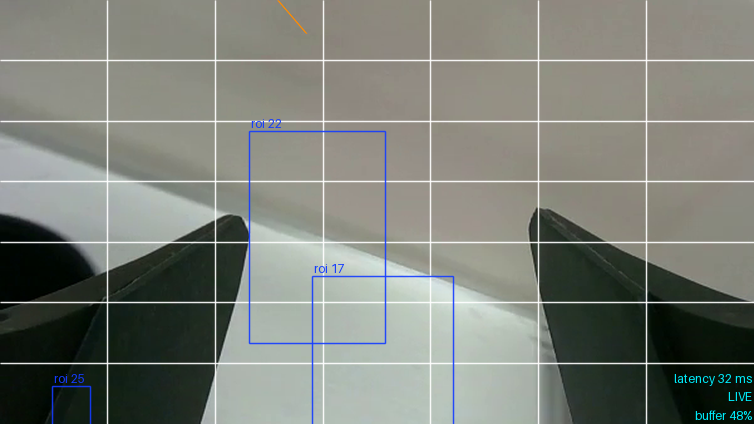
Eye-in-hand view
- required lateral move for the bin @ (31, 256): Left
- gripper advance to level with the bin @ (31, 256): 11.5 centimeters
